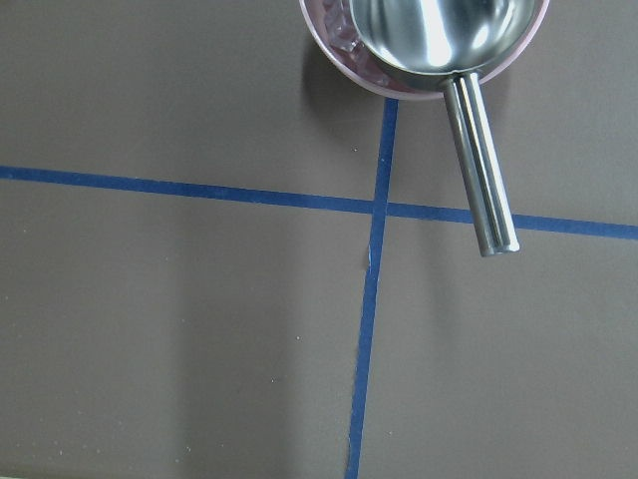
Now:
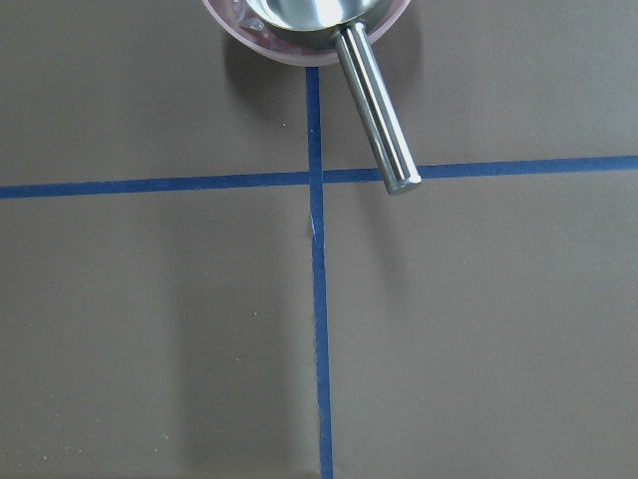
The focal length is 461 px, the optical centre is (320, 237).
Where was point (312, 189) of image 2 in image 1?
[374, 219]
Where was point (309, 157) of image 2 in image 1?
[376, 186]
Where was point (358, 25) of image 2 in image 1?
[473, 75]
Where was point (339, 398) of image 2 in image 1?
[371, 434]
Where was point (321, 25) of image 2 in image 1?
[431, 67]
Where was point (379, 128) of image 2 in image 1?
[482, 187]
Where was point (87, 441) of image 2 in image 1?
[106, 442]
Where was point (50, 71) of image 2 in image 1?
[117, 57]
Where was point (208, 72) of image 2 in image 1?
[284, 83]
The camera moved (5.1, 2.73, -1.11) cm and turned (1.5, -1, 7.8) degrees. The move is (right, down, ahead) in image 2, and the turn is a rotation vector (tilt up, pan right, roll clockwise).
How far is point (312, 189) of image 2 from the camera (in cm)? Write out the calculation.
Match in image 1: (374, 219)
Lens distortion: small
Corrected for the turn = (374, 219) rotated by (-1.5, 1, -7.8) degrees = (380, 223)
Parallax in x = 380 − 312 = 68 px
Pixels from centre = 380 − 320 = 60 px
Depth = (focal length × move right − pixels from centre × move ahead) / parallax = (461 × 5.1 − 60 × (-1.11)) / 68 = (2351.1 − (-66.6)) / 68 = 2417.7 / 68 = 35.6 cm
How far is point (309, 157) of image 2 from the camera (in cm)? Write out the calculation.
Match in image 1: (376, 186)
Lens distortion: small
Corrected for the turn = (376, 186) rotated by (-1.5, 1, -7.8) degrees = (377, 190)
Parallax in x = 377 − 309 = 68 px
Pixels from centre = 377 − 320 = 57 px
Depth = (focal length × move right − pixels from centre × move ahead) / parallax = (461 × 5.1 − 57 × (-1.11)) / 68 = (2351.1 − (-63.27)) / 68 = 2414.37 / 68 = 35.5 cm
